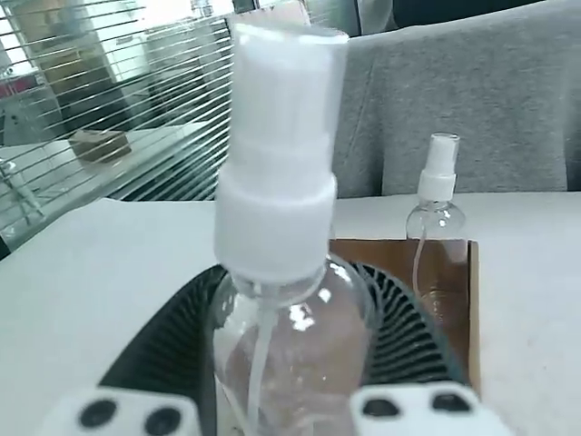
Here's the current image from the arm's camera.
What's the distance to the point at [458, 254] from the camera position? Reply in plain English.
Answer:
323 millimeters from the camera.
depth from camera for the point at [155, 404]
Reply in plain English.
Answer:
The camera is 76 millimeters from the point at [155, 404].
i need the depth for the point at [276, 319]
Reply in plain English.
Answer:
About 100 millimeters.
